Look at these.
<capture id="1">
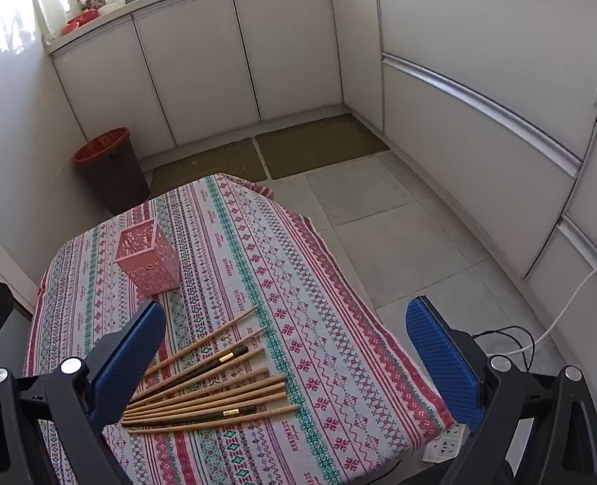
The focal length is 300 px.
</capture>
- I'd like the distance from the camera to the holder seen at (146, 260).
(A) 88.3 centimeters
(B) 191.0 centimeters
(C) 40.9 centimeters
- (C) 40.9 centimeters
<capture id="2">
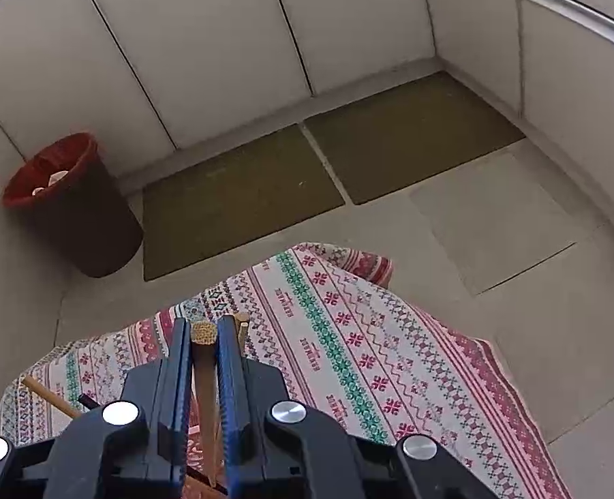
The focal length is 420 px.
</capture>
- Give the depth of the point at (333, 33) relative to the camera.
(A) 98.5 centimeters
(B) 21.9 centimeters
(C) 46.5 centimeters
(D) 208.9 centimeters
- (A) 98.5 centimeters
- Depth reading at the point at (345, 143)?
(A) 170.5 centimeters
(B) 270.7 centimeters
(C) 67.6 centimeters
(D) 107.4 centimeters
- (D) 107.4 centimeters
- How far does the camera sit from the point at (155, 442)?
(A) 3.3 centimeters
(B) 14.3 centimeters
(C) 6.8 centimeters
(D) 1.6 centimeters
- (C) 6.8 centimeters
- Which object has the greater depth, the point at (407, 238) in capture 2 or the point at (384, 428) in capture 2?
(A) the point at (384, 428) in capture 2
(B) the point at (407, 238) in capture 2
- (B) the point at (407, 238) in capture 2
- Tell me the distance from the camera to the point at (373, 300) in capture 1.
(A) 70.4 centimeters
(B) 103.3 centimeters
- (A) 70.4 centimeters
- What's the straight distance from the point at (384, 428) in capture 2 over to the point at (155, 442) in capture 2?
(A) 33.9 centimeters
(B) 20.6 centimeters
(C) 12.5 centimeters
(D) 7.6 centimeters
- (A) 33.9 centimeters
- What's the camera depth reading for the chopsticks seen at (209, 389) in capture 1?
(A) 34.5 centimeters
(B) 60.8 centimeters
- (A) 34.5 centimeters
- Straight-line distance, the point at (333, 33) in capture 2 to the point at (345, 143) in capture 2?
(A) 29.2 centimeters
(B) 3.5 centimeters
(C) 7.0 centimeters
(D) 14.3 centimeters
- (A) 29.2 centimeters
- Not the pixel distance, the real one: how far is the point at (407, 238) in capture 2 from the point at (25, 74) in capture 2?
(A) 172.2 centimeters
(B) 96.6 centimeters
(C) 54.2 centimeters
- (B) 96.6 centimeters
